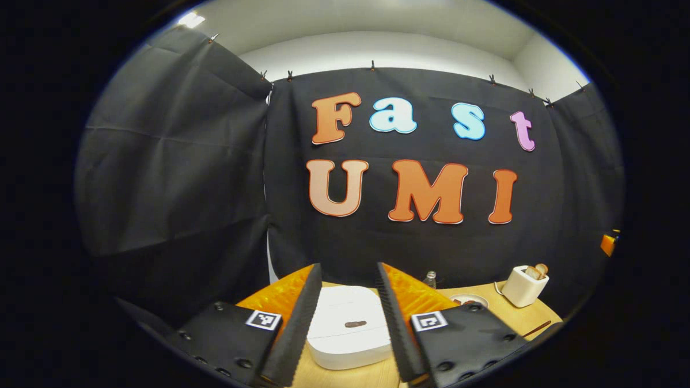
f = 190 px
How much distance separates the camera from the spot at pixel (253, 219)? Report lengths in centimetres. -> The camera sees the spot at pixel (253, 219) at a depth of 89.3 cm.
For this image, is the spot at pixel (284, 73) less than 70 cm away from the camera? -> no
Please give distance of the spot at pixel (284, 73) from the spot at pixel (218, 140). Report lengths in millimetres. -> The segment joining the spot at pixel (284, 73) and the spot at pixel (218, 140) has a length of 792 mm.
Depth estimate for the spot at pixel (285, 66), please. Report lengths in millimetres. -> Relative to the camera, the spot at pixel (285, 66) sits at a depth of 979 mm.
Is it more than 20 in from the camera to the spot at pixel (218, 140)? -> yes
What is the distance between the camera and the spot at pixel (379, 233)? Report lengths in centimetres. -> The distance from the camera to the spot at pixel (379, 233) is 82.2 cm.
